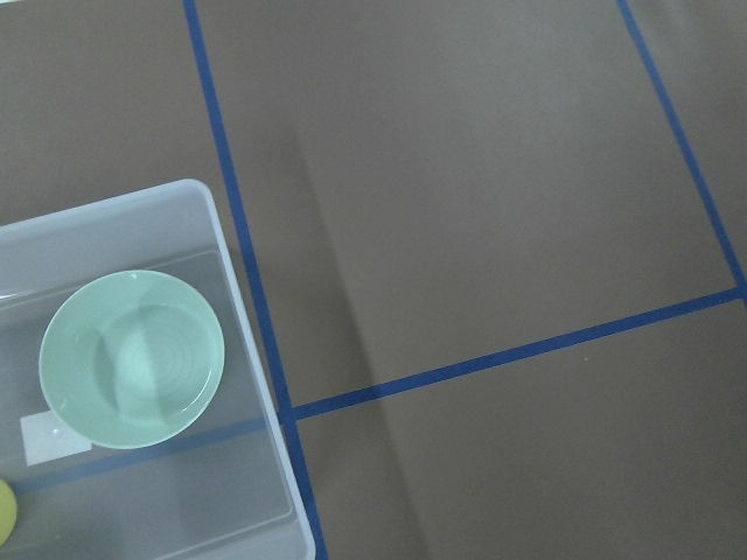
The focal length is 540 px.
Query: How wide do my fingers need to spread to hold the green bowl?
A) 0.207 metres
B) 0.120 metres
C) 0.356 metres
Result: B)
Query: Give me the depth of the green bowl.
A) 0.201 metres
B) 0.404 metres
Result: B)
